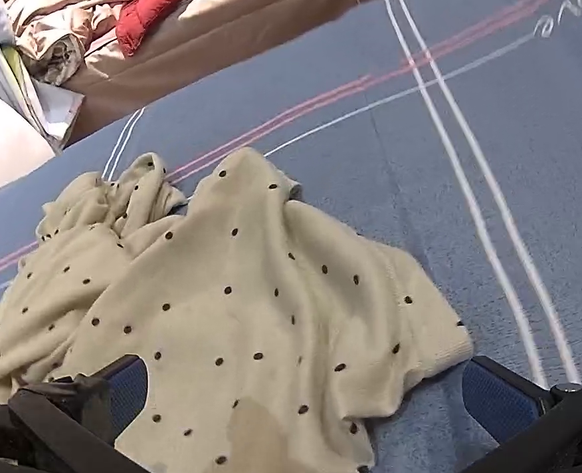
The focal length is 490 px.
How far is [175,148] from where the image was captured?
0.431 meters

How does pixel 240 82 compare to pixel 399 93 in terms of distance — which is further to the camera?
pixel 240 82

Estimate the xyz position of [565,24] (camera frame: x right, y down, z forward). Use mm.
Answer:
(176, -137, 263)

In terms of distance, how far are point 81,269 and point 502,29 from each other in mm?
318

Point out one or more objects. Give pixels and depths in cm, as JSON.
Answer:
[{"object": "cream dotted garment", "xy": [232, 328], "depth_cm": 24.8}]

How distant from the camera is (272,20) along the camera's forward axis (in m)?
1.071

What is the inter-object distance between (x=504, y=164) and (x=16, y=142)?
1193mm

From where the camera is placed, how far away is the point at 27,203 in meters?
0.546

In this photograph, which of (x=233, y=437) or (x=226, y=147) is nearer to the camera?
(x=233, y=437)

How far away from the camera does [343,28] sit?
44.3 centimetres

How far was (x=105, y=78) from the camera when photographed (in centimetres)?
118.8

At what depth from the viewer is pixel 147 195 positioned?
35.3 cm

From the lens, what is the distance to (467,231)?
22.0cm

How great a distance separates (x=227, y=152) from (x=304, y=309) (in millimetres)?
198

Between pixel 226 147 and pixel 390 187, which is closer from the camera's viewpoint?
pixel 390 187

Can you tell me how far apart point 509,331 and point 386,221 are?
93 millimetres

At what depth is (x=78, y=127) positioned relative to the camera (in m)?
1.280

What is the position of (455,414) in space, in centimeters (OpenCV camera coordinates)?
(5.9, 6.4, 16.4)
